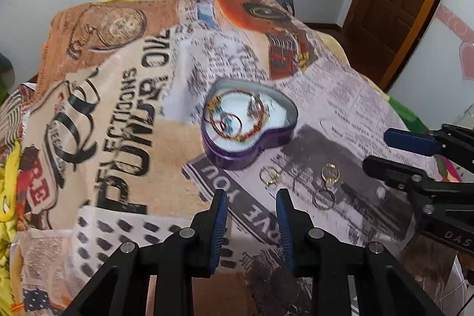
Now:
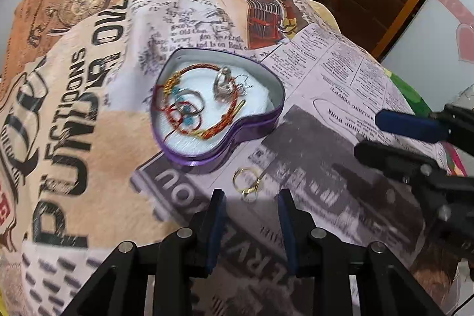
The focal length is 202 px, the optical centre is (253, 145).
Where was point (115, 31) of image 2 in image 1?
[162, 57]
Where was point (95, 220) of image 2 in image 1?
[154, 194]
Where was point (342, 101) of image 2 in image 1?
[343, 121]
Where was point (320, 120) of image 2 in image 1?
[324, 135]
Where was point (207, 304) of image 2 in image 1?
[238, 257]
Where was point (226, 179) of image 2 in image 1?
[254, 173]
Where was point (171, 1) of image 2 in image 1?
[207, 37]
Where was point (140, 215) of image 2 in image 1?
[189, 195]
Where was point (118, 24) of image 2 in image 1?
[164, 52]
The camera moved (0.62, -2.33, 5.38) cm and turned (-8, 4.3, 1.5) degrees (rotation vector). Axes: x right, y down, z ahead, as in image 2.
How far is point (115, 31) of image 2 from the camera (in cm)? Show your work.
Match in image 1: (162, 57)
Lens distortion: too large to triangulate
Depth by eye ~ 16.0 cm
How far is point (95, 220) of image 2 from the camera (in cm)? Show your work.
Match in image 1: (154, 194)
Lens distortion: too large to triangulate
Depth by eye ~ 8.6 cm
